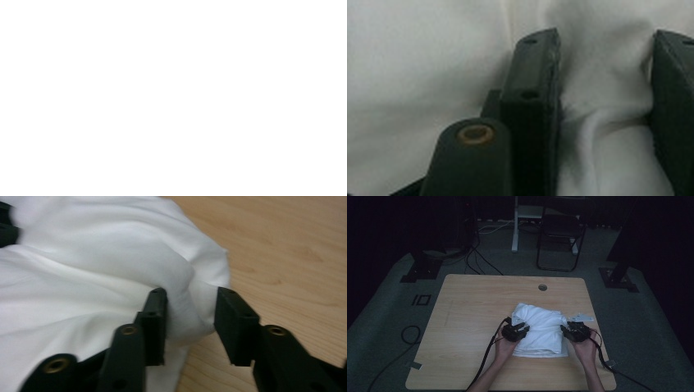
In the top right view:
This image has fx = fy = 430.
**Does the camera see the surface at (483, 122) at a greater distance than the surface at (644, 63)? Return a boolean.**
False

**Does the camera see the surface at (518, 159) at a greater distance than the surface at (481, 185)? Return a boolean.**
True

**Does the camera see the surface at (622, 171) at a greater distance than the surface at (477, 134)? Return a boolean.**
True

**how far apart the surface at (683, 145) and the surface at (477, 134)
In cm, please. Digits only.**
4

**From where this photo was taken, how far away is the surface at (683, 145)? In cm, please. Digits only.**
8

